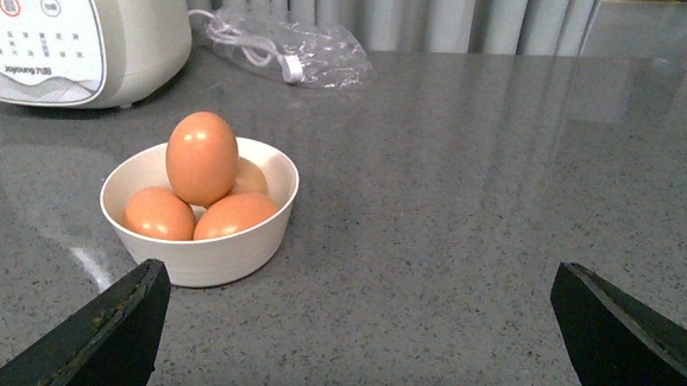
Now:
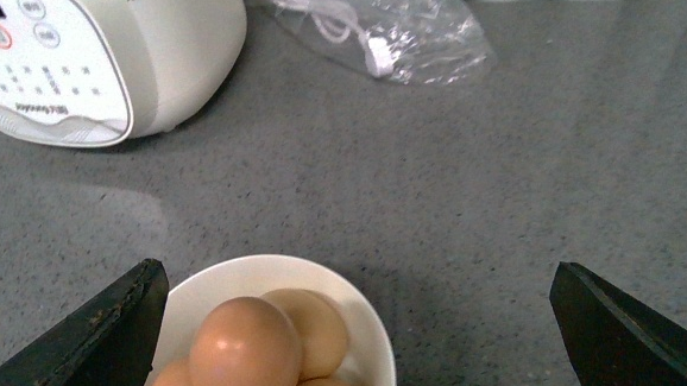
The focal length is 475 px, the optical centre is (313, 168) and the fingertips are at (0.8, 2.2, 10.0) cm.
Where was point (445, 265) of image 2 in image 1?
[336, 171]
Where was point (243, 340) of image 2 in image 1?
[203, 133]
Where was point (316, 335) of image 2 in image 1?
[246, 175]
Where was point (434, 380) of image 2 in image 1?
[327, 221]
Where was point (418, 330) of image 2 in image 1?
[317, 200]
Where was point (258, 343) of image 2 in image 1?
[212, 136]
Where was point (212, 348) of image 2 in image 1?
[182, 141]
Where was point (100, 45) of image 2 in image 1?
[92, 17]
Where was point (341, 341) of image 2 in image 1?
[262, 183]
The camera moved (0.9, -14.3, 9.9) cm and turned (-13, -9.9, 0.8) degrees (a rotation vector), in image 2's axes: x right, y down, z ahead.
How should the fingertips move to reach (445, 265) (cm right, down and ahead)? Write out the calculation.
Same point in image 1: (336, 171)
Lens distortion: small
With the camera's turn undone = (336, 171) rotated by (13, 9.9, -0.8) degrees = (421, 59)
Parallax in y = 59 - 265 = -206 px
Pixels from centre = 59 - 168 = -109 px
Depth = (focal length × move down - pixels from centre × move ahead) / parallax = (475 × (-14.3) - (-109) × 9.9) / (-206) = (-6792.5 - (-1079.1)) / (-206) = -5713.4 / (-206) = 27.7 cm
Right of the camera = (x - centre x) × depth / focal length = (445 - 313) × 27.7 / 475 = 7.7 cm
Down from the camera = (y - centre y) × depth / focal length = (265 - 168) × 27.7 / 475 = 5.7 cm
From the fingertips = (right, down, depth) - fingertips = (7.7, 5.7, 27.7) - (0.8, 2.2, 10.0) = (6.9, 3.5, 17.7) cm
Would the fingertips close on that exact spot? no
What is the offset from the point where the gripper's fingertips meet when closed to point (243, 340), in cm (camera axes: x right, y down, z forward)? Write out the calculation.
Same point in image 1: (203, 133)
Lens distortion: small
With the camera's turn undone = (203, 133) rotated by (13, 9.9, -0.8) degrees = (283, 24)
Parallax in y = 24 - 340 = -316 px
Pixels from centre = 24 - 168 = -144 px
Depth = (focal length × move down - pixels from centre × move ahead) / parallax = (475 × (-14.3) - (-144) × 9.9) / (-316) = (-6792.5 - (-1425.6)) / (-316) = -5366.9 / (-316) = 17.0 cm
Right of the camera = (x - centre x) × depth / focal length = (243 - 313) × 17.0 / 475 = -2.5 cm
Down from the camera = (y - centre y) × depth / focal length = (340 - 168) × 17.0 / 475 = 6.2 cm
From the fingertips = (right, down, depth) - fingertips = (-2.5, 6.2, 17.0) - (0.8, 2.2, 10.0) = (-3.3, 4.0, 7.0) cm
Would the fingertips close on that exact spot? no
